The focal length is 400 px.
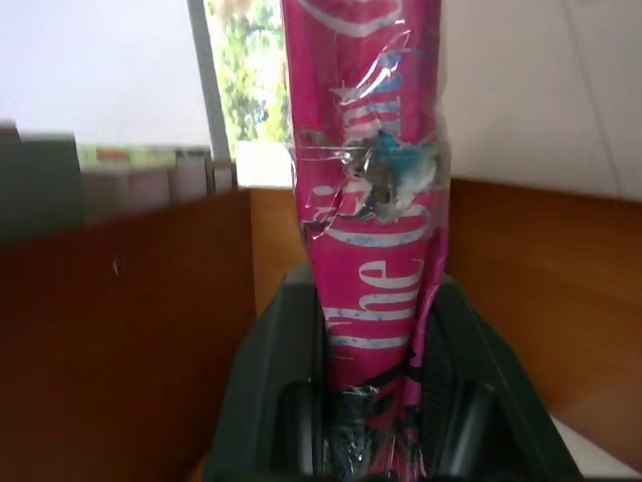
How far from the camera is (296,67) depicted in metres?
0.063

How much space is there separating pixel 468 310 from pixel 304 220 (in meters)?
0.033

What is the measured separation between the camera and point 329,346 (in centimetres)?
6.9

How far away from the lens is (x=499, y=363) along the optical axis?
2.43 inches

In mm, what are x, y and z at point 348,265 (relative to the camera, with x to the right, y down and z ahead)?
(4, 4, 64)

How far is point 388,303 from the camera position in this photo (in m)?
0.065

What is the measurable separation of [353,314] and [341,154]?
2.6 centimetres

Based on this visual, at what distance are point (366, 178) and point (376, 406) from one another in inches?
1.61

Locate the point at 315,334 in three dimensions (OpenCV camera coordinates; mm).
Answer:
(-1, 15, 65)

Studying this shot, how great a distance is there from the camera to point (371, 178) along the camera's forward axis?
0.061m

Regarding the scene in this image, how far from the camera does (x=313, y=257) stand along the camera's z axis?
67 millimetres

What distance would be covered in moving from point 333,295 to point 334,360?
12mm

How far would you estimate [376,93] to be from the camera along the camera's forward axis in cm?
6.1

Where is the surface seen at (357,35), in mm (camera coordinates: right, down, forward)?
(6, -32, 61)

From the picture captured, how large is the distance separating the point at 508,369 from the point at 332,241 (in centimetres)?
3.4

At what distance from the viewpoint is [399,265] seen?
0.207ft

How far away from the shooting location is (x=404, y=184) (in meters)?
0.062
